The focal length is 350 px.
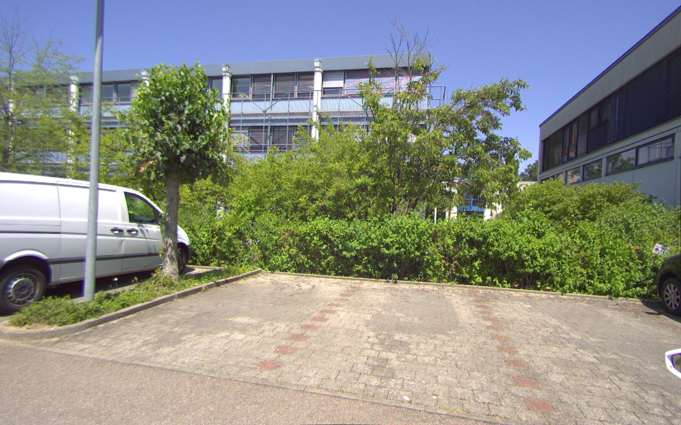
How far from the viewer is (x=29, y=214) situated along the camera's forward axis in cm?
497

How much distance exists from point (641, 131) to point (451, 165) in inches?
437

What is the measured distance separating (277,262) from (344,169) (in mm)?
3076

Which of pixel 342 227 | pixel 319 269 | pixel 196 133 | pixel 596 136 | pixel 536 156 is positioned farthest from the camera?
pixel 536 156

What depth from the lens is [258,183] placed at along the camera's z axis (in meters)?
11.1

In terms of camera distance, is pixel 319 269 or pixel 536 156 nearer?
pixel 319 269

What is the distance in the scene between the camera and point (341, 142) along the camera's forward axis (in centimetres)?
957

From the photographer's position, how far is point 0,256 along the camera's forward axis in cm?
456

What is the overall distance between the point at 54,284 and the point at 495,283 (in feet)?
28.6

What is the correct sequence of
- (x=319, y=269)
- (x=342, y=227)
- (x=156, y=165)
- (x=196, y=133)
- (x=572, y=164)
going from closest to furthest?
(x=156, y=165), (x=196, y=133), (x=342, y=227), (x=319, y=269), (x=572, y=164)

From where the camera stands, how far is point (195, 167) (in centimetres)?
619

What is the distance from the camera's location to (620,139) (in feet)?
54.8

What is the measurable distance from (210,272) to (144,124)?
304 cm

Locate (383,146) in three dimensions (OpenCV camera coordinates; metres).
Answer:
(0.99, -1.62, 8.59)

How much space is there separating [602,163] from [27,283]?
904 inches

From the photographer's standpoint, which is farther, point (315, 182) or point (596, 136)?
point (596, 136)

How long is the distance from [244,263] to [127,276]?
8.37ft

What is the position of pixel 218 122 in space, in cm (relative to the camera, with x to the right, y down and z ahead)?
(-243, -173, 681)

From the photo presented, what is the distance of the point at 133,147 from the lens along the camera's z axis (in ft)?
19.9

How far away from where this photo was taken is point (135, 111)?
5.89 metres

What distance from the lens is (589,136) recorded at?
2049 cm

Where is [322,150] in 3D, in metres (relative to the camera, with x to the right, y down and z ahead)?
(-0.56, -1.65, 9.28)
